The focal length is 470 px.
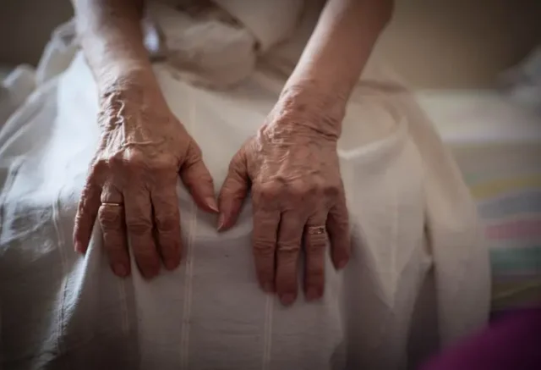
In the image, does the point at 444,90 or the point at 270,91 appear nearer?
the point at 270,91

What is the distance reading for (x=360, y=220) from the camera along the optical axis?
600mm

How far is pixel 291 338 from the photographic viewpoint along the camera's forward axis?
0.58 meters

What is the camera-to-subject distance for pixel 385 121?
0.73 metres

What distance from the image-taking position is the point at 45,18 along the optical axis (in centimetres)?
119

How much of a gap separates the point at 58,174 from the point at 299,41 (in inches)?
16.5

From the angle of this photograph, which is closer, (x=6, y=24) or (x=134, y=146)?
(x=134, y=146)

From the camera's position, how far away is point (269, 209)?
0.55 m

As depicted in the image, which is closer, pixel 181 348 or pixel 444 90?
pixel 181 348

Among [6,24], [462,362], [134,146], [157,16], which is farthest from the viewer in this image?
[6,24]

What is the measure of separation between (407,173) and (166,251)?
0.34 meters

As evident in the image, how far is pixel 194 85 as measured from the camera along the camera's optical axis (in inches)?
28.1

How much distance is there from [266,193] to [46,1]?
0.95 metres

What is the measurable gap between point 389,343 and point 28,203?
0.50 meters

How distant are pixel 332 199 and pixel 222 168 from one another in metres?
0.15

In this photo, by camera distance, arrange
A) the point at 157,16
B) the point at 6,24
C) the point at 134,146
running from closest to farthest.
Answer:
1. the point at 134,146
2. the point at 157,16
3. the point at 6,24

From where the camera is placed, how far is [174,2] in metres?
0.75

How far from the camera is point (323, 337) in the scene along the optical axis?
0.58 metres

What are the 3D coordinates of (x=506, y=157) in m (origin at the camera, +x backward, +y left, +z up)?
(-0.86, -0.43, 0.05)

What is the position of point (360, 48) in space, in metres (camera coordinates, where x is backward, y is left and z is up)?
(-0.68, -0.13, 0.20)

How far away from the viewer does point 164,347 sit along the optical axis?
0.57 metres

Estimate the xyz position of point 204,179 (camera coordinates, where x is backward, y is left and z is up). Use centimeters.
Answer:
(-58, 8, 1)

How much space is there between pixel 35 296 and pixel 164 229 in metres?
0.20
